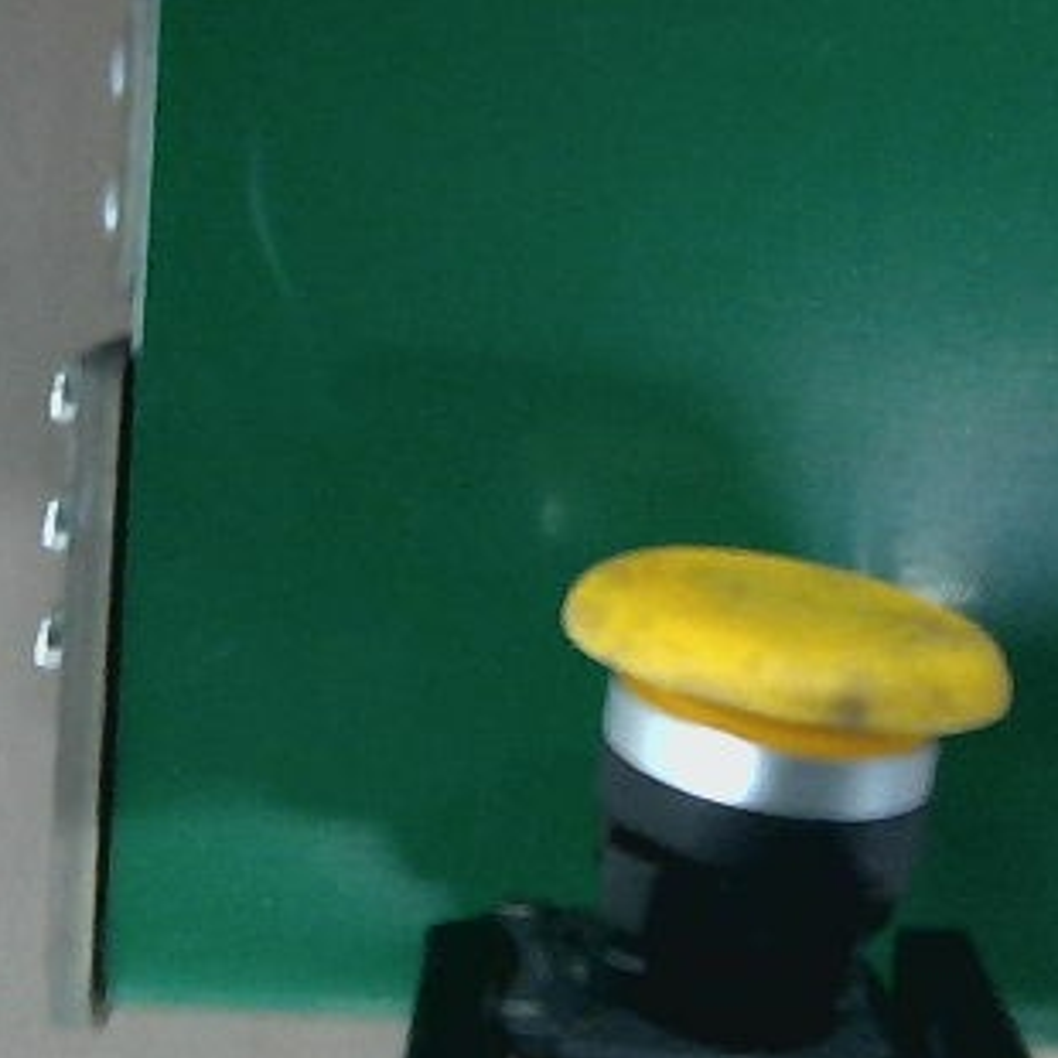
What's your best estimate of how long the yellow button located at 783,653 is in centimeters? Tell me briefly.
I'd guess 4.2 cm.
